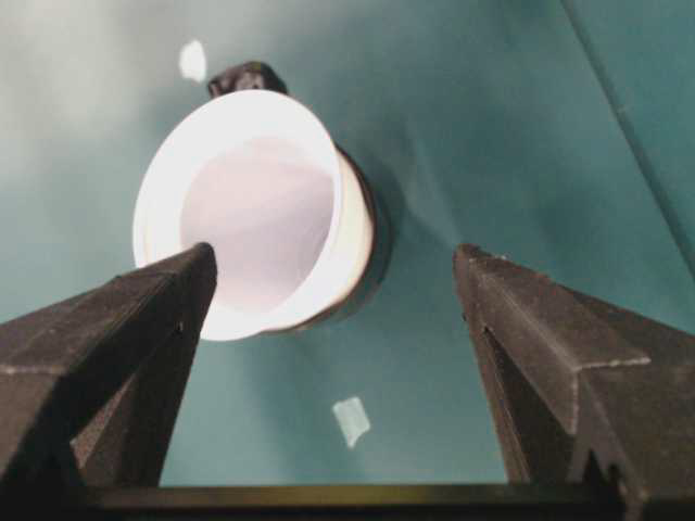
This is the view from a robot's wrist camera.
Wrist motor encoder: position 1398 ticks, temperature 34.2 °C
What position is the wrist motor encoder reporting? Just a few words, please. 1398 ticks
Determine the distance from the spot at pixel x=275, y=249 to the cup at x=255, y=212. 1.8 cm
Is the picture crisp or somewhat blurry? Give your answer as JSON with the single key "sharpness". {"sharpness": "somewhat blurry"}
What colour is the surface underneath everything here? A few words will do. Dark teal green
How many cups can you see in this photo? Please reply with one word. One
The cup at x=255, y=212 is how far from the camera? 26.8 cm
